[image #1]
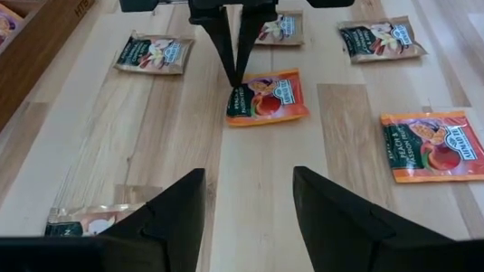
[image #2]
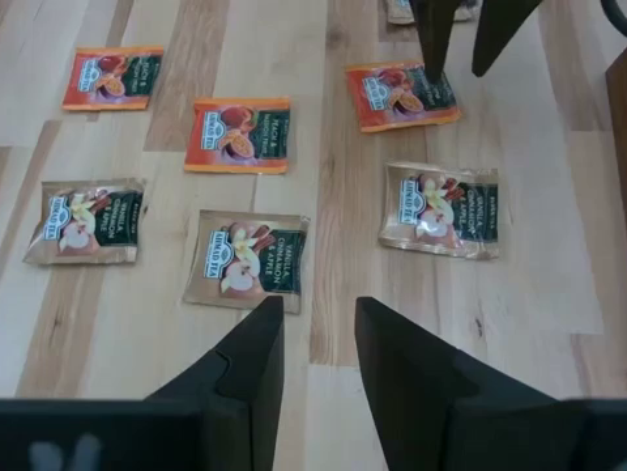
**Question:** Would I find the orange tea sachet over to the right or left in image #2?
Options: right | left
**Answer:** left

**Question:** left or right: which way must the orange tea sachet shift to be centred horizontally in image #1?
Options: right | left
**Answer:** left

